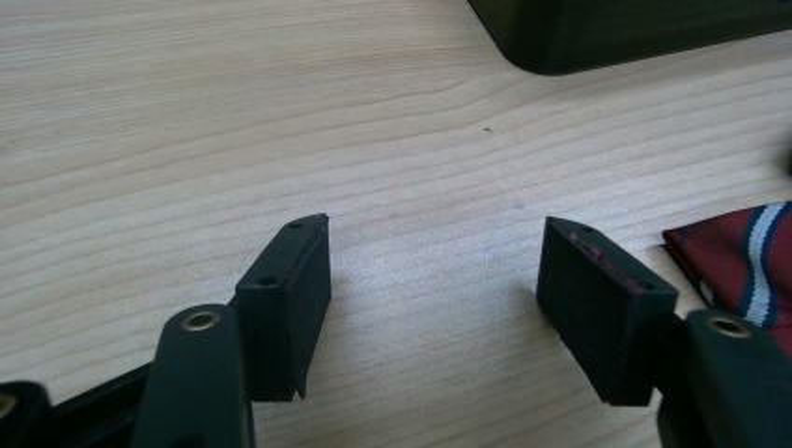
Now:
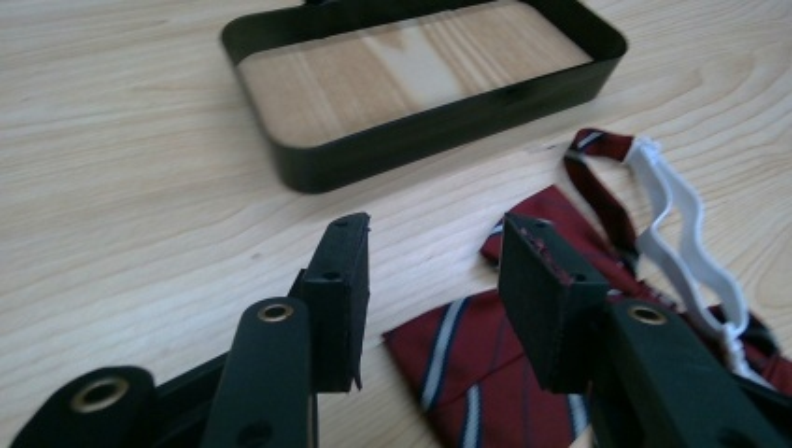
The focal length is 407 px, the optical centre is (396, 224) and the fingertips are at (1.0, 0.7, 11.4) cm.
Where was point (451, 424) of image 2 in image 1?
out of view
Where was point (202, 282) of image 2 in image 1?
[427, 149]
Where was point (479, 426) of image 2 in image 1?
out of view
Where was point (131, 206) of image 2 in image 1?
[343, 66]
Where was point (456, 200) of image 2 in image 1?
[732, 100]
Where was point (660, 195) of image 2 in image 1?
out of view
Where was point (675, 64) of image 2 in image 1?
out of view
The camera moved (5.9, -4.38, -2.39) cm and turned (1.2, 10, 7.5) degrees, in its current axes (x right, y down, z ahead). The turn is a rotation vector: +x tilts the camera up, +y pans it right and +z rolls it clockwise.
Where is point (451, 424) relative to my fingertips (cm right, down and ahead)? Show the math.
Match in image 1: out of view, so can't triangulate
Depth by eye ~ 13.0 cm
Right of the camera = (x - centre x) * depth / focal length = (451 - 396) * 13.0 / 407 = 1.8 cm
Down from the camera = (y - centre y) * depth / focal length = (424 - 224) * 13.0 / 407 = 6.4 cm
Offset = (right, down, depth) - fingertips = (1.8, 6.4, 13.0) - (1.0, 0.7, 11.4) = (0.8, 5.7, 1.6) cm
If I closed now, would that point be between the fingertips? no
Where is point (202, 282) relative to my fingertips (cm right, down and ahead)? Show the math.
Match in image 1: (427, 149)
Lens distortion: small
Corrected for the turn = (427, 149) rotated by (-1.2, -10, -7.5) degrees = (346, 159)
Shift in x = 346 - 202 = 144 px
Pixels from centre = 346 - 396 = -50 px
Depth = (focal length * move right - pixels from centre * move ahead) / shift = (407 * 5.9 - (-50) * (-2.39)) / 144 = (2401.3 - 119.5) / 144 = 2281.8 / 144 = 15.8 cm
Right of the camera = (x - centre x) * depth / focal length = (202 - 396) * 15.8 / 407 = -7.5 cm
Down from the camera = (y - centre y) * depth / focal length = (282 - 224) * 15.8 / 407 = 2.3 cm
Offset = (right, down, depth) - fingertips = (-7.5, 2.3, 15.8) - (1.0, 0.7, 11.4) = (-8.5, 1.6, 4.4) cm
If I closed now, would that point be between the fingertips? no
